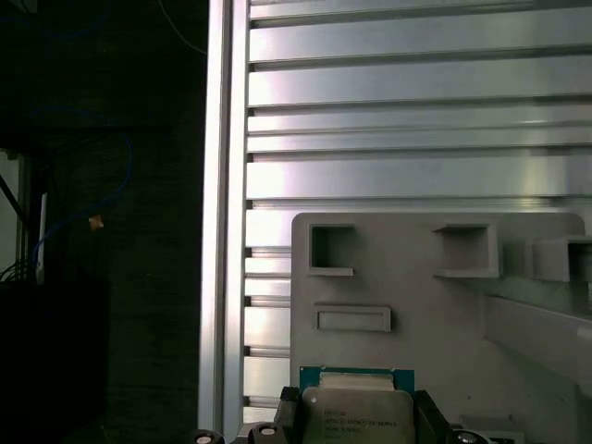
distance from camera to pixel (386, 165): 30.0 cm
more distant of the cpu at (356, 411) / pixel (221, 377): pixel (221, 377)
sensor-to-pixel (277, 367) distance: 30.1 cm
estimated depth of pixel (417, 342): 28.3 cm
